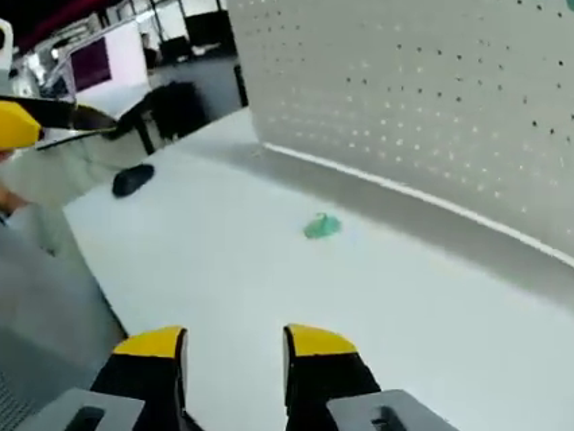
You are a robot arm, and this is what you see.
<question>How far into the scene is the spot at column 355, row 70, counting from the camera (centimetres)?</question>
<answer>roughly 34.4 centimetres</answer>
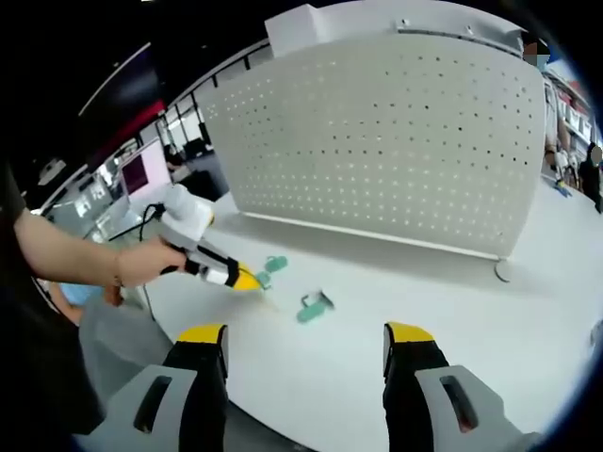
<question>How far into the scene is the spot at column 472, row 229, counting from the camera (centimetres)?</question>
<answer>roughly 26.6 centimetres</answer>
